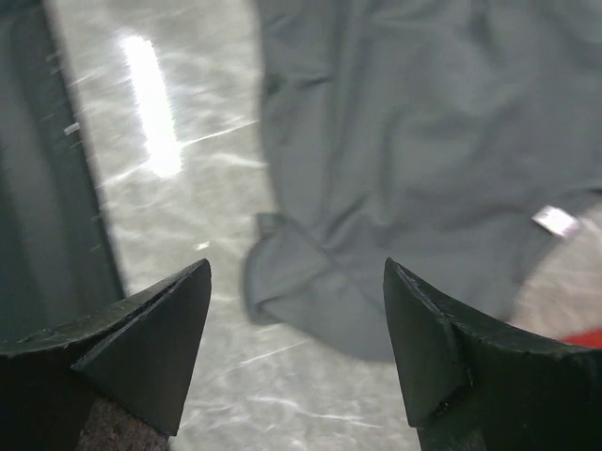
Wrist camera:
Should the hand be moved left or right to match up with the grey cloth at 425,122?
right
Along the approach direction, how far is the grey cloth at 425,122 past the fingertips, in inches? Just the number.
8.5
